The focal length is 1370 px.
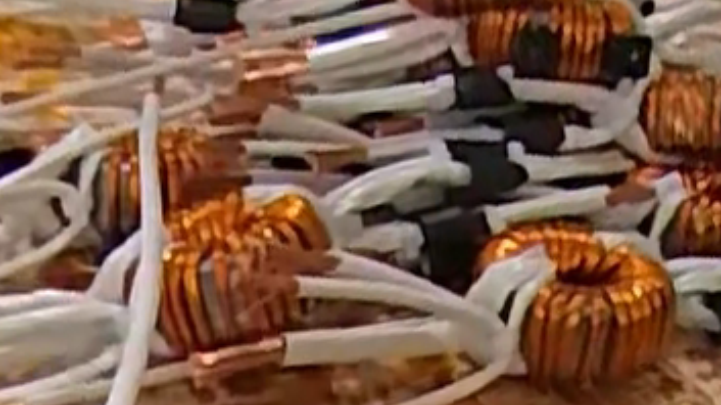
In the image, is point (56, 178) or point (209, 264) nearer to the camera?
point (209, 264)

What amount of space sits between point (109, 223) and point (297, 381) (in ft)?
0.41

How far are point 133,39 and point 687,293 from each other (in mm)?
304

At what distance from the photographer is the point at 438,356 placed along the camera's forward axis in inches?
21.03

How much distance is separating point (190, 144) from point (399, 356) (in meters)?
0.14

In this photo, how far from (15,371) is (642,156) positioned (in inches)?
12.04

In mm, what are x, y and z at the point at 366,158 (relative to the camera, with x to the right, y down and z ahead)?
(3, -19, 589)

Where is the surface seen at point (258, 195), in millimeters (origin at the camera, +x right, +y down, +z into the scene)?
(-40, -3, 538)

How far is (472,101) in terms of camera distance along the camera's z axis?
1.993 feet

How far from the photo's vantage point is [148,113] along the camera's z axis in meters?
0.60

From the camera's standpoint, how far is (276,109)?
1.834ft

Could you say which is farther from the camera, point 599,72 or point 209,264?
point 599,72

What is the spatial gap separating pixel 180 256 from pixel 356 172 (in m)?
0.12

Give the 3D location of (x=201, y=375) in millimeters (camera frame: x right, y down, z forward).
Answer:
(-57, 62, 502)

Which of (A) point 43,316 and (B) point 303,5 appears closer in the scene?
(A) point 43,316

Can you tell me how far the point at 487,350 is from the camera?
51.9cm

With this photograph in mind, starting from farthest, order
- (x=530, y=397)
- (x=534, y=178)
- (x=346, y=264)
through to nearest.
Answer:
(x=534, y=178), (x=530, y=397), (x=346, y=264)

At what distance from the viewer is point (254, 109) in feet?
1.86

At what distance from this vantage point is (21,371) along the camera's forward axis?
503 millimetres

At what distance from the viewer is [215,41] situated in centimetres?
66.8

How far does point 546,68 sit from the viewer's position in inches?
24.88

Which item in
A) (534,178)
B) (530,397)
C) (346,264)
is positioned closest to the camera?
(346,264)
